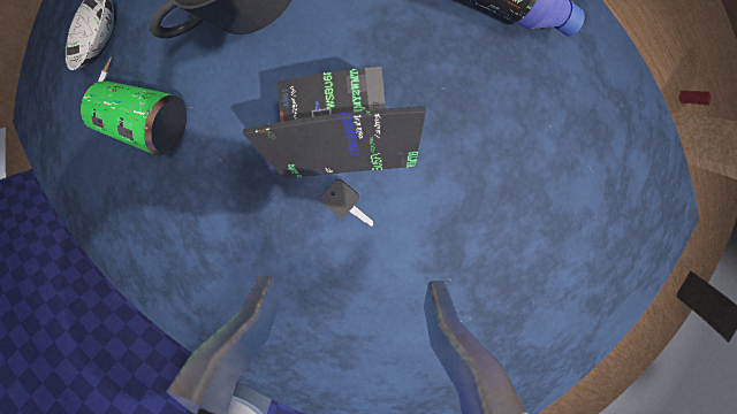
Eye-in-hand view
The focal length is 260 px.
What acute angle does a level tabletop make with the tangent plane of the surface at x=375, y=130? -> 56 deg.
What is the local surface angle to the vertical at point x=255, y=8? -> 0 deg.
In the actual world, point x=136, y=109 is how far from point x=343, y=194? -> 7.5 in.
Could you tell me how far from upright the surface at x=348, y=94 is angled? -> 90 deg.
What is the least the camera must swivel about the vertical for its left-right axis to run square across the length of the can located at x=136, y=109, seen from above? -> 76 deg.
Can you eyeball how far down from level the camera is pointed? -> 73 deg.
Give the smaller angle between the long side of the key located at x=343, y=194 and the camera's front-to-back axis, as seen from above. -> 54 deg.
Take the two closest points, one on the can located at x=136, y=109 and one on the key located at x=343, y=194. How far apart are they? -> 5.6 in.
